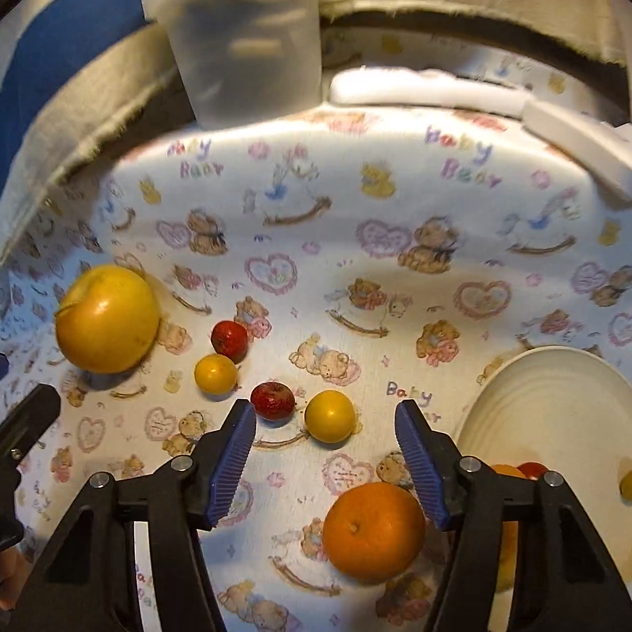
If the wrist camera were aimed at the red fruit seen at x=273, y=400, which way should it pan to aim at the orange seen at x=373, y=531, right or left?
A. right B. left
A.

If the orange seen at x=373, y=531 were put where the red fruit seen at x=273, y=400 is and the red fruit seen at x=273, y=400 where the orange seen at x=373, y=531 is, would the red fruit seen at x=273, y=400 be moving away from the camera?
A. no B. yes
A.

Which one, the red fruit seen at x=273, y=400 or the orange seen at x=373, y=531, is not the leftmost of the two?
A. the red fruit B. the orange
B.

